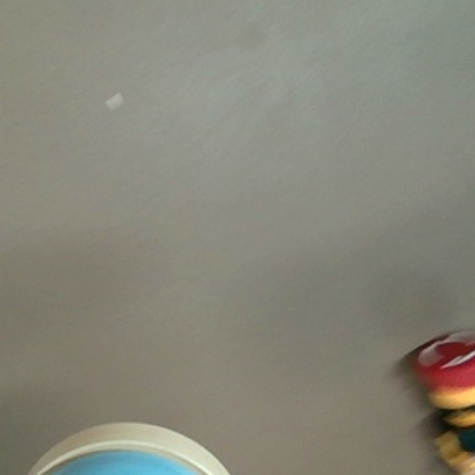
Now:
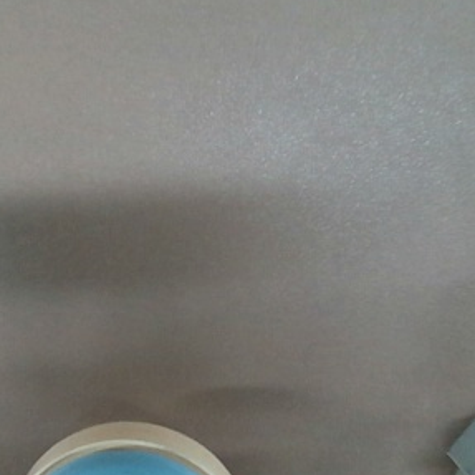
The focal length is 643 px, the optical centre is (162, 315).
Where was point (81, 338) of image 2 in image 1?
out of view
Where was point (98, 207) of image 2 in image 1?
out of view
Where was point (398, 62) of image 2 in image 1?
out of view
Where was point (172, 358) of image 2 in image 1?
out of view
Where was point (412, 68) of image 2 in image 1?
out of view
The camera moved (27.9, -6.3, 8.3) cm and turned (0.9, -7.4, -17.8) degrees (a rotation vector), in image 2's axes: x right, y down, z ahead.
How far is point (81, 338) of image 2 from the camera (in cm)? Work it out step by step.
Match in image 1: out of view, so can't triangulate
Depth ≈ 19.9 cm
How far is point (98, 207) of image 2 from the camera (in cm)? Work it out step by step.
Match in image 1: out of view, so can't triangulate
Depth ≈ 19.1 cm
